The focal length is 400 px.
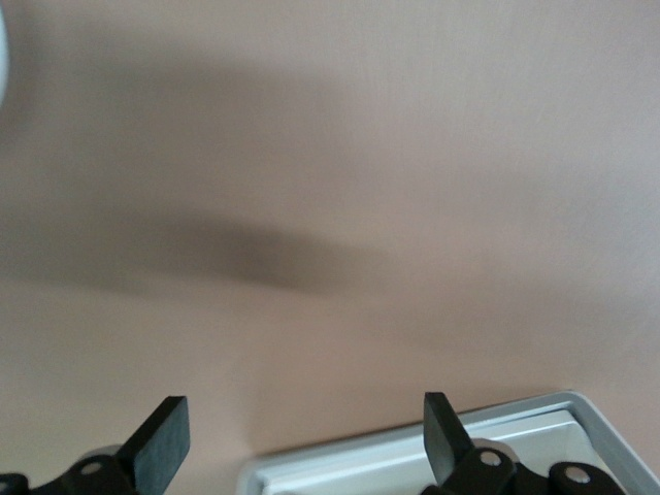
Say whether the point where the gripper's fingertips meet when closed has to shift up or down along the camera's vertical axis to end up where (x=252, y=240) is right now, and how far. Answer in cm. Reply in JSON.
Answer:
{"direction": "up", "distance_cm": 6.9}

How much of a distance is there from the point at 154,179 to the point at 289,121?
8.3 centimetres

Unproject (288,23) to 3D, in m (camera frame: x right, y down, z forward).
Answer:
(-0.022, -0.112, 0.194)

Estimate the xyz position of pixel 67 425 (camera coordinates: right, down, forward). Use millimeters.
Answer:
(-203, 133, 303)

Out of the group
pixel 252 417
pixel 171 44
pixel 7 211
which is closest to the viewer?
pixel 171 44

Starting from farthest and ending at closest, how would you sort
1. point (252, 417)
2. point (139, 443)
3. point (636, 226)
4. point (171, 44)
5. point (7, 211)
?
point (252, 417) → point (636, 226) → point (7, 211) → point (171, 44) → point (139, 443)

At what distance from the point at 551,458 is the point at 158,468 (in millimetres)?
316

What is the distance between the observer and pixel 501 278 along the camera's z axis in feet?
0.89

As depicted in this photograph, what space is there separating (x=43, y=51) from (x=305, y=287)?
18.5 centimetres

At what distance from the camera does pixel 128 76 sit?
19.9 cm

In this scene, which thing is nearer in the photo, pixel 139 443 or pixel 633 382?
pixel 139 443

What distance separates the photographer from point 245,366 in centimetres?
29.0

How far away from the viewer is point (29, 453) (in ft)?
1.03

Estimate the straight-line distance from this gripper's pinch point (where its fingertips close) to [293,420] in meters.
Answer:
0.17

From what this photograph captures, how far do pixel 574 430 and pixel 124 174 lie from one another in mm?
364

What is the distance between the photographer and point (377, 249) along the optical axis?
254mm

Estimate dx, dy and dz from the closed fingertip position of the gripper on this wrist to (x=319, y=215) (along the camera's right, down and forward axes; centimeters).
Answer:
(0.2, -8.4, 7.7)

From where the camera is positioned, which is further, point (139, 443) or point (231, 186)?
point (231, 186)

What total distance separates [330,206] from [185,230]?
0.290 ft

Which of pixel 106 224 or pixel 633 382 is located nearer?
pixel 106 224

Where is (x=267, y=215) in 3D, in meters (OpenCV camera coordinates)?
(-0.039, -0.022, 0.239)

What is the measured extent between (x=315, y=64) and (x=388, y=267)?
129 millimetres

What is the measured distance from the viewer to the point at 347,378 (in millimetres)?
303

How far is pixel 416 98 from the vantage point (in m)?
0.21

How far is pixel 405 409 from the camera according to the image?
1.057 ft

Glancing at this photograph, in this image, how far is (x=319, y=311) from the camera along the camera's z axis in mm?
273

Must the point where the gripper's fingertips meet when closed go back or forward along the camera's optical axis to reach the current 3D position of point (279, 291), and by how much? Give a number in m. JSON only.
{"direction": "forward", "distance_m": 0.099}
